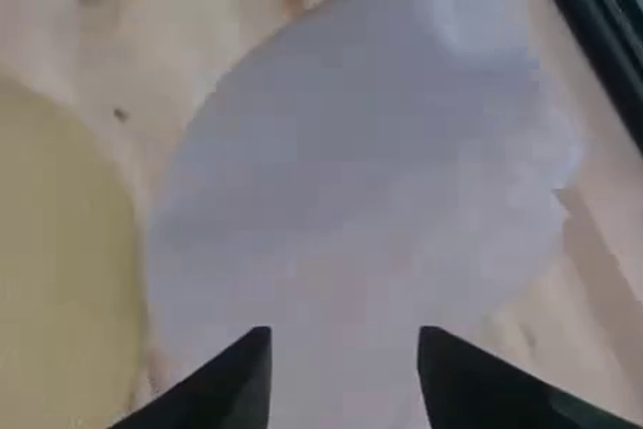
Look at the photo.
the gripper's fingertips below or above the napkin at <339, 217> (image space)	Below.
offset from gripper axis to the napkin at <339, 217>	15 mm right, then 20 mm down.
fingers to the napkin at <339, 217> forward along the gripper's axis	185 mm.
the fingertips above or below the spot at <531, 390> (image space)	Above.
